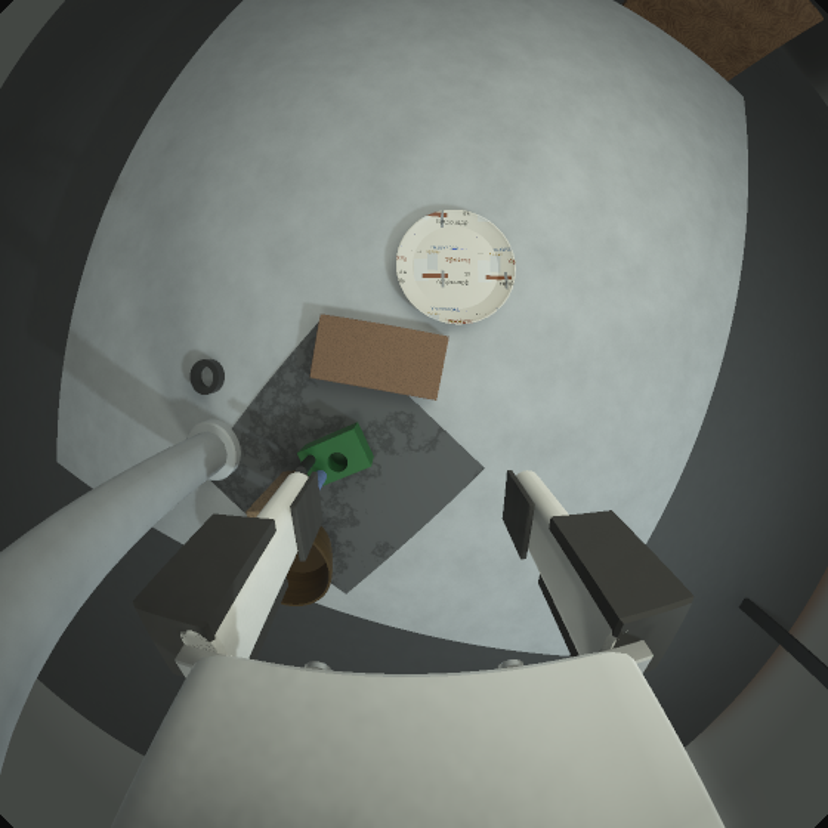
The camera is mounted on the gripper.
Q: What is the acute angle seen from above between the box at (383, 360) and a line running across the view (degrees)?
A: 11 deg.
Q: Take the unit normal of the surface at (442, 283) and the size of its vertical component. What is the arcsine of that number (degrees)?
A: 90 deg.
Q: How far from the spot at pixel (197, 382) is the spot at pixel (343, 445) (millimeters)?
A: 239 mm.
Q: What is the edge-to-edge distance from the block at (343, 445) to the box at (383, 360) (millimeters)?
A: 50 mm.
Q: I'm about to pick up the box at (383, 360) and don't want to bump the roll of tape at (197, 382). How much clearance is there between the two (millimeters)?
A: 137 mm.
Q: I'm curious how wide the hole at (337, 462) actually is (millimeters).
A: 27 mm.
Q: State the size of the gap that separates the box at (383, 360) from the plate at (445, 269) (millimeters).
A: 17 mm.
